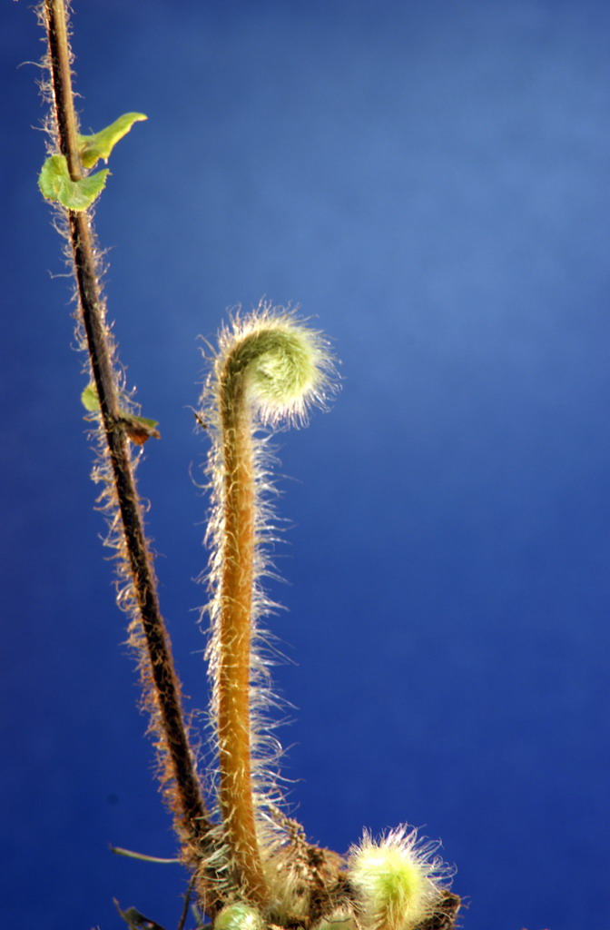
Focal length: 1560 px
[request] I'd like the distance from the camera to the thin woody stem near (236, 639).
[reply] 133 mm
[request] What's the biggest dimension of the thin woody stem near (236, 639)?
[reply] 46 mm
